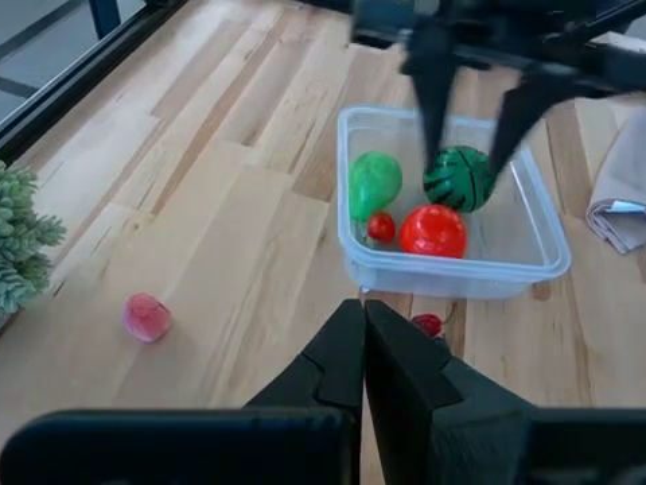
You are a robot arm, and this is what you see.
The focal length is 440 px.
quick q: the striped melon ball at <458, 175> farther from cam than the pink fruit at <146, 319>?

Yes.

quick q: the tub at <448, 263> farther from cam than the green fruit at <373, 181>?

No.

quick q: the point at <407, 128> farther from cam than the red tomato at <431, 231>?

Yes.

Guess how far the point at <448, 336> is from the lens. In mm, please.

330 mm.

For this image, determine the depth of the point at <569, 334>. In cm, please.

34.5 cm.

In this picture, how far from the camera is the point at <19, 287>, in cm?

21.8 cm.

